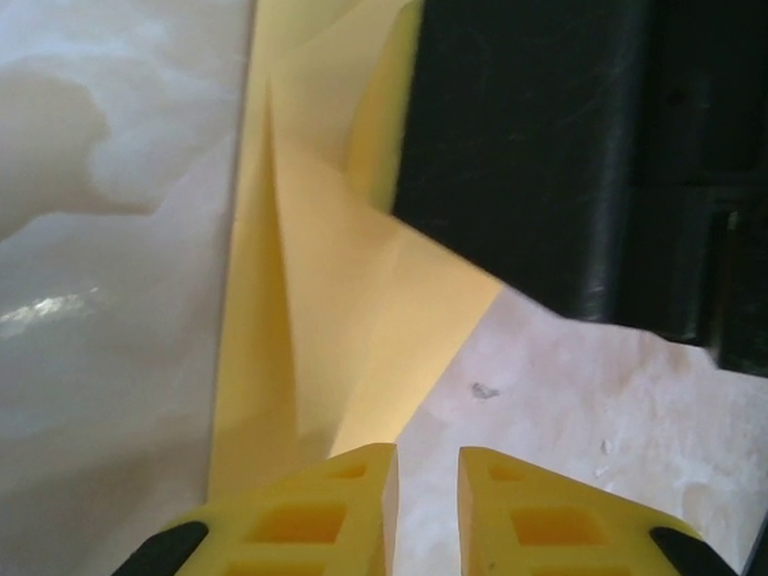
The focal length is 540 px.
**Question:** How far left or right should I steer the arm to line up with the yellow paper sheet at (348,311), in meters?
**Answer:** 0.020 left

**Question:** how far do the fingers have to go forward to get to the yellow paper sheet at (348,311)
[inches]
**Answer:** 1.7

